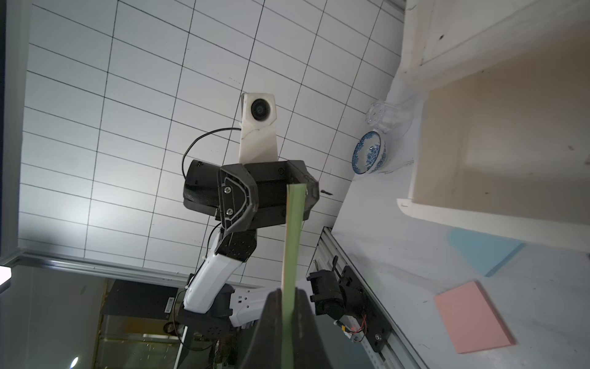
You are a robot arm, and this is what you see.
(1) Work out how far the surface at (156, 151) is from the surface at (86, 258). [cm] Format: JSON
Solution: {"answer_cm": 40.1}
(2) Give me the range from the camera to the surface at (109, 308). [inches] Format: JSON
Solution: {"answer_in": 28.0}
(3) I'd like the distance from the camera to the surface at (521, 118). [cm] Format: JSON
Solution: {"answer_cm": 19.3}
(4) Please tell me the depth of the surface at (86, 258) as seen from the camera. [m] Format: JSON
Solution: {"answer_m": 0.650}
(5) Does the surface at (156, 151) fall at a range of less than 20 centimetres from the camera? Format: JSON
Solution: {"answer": false}
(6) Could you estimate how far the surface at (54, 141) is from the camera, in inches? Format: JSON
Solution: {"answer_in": 21.7}
